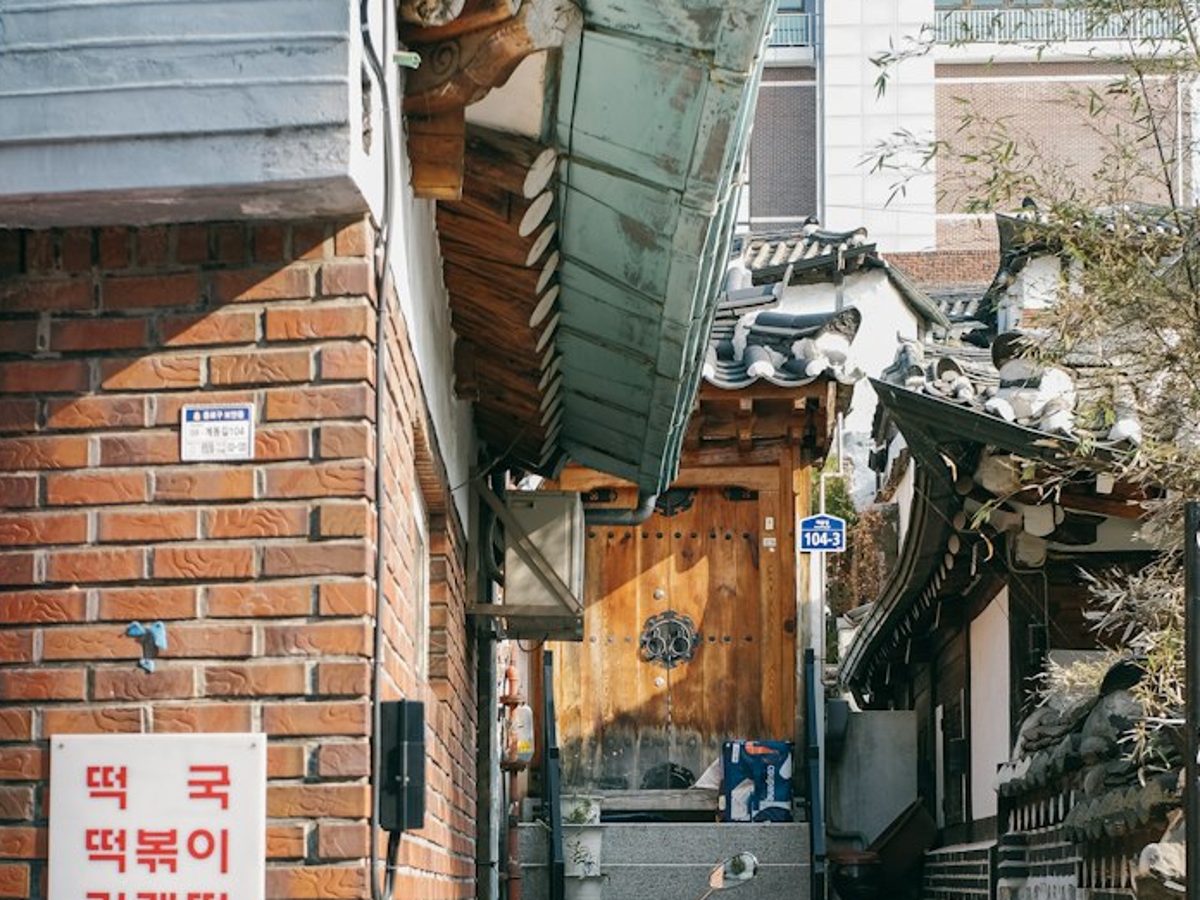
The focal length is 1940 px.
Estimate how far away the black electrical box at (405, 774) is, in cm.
479.7
